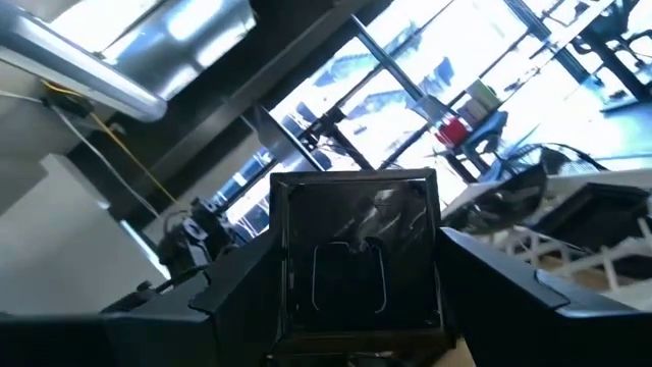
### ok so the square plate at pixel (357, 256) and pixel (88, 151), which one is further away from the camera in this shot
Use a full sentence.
From the camera's viewpoint, the farther of the square plate at pixel (357, 256) and pixel (88, 151) is pixel (88, 151).

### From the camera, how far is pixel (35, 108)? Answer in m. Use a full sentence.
The estimated depth of pixel (35, 108) from the camera is 2.66 m.

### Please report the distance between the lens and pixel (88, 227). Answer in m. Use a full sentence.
The range from the camera to pixel (88, 227) is 2.97 m.

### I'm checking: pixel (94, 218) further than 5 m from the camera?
No

